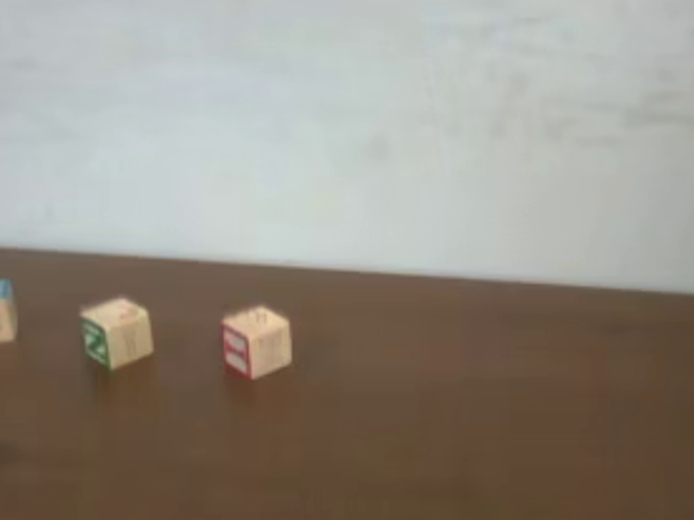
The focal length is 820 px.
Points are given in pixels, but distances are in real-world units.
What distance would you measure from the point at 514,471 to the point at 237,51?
14.37 inches

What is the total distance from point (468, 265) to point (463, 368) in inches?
5.73

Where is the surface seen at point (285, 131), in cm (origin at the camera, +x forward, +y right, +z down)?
(62.6, -4.5, -9.6)

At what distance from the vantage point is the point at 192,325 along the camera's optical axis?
569 mm

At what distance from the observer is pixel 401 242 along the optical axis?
644mm

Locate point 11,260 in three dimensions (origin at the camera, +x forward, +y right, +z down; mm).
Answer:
(672, -265, 1)

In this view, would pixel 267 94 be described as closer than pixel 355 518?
No

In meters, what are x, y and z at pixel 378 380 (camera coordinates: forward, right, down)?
(0.500, 0.020, 0.074)

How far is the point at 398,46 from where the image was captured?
0.588m

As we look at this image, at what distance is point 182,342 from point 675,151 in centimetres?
37.4

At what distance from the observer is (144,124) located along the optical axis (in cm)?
64.2

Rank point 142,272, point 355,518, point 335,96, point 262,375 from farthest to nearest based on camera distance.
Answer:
point 142,272, point 335,96, point 262,375, point 355,518

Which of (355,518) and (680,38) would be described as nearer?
(355,518)

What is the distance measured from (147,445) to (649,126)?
404 mm

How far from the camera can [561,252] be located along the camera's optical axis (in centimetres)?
62.5

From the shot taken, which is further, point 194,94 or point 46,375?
point 194,94

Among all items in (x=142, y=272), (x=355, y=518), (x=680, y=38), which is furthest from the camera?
(x=142, y=272)

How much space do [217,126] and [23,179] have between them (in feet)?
0.556

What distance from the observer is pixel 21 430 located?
0.452m

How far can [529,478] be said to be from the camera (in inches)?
16.02

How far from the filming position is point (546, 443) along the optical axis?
43.8cm

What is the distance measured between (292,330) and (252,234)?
0.128m

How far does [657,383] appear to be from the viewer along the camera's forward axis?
495 millimetres
